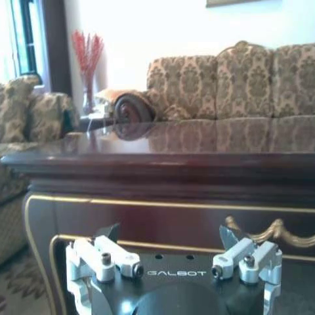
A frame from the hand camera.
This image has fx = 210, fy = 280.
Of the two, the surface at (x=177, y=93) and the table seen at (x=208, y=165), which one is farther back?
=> the surface at (x=177, y=93)
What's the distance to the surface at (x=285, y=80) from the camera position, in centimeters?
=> 201.4 centimeters
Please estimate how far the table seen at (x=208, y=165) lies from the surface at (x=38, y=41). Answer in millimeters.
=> 2702 millimeters
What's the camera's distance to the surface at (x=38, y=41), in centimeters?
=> 249.0 centimeters
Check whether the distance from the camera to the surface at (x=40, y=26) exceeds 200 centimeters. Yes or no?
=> yes
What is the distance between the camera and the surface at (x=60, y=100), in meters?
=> 1.425 meters
